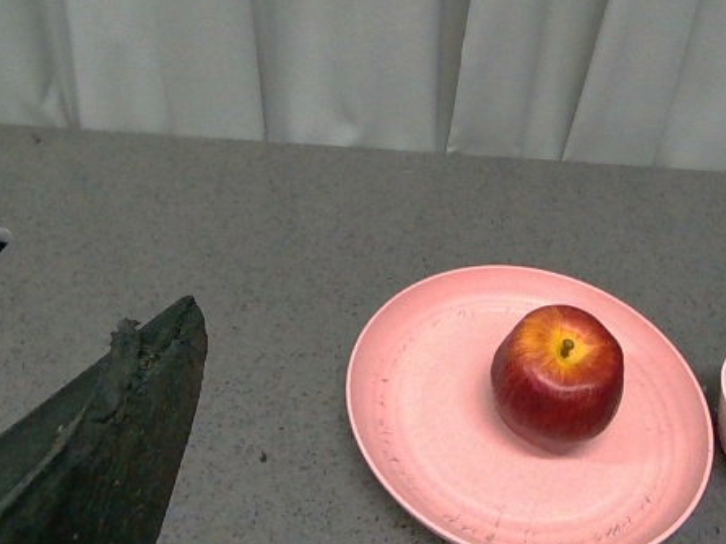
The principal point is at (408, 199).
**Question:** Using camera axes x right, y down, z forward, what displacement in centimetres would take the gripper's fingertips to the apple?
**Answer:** 7.6, 7.6, 26.5

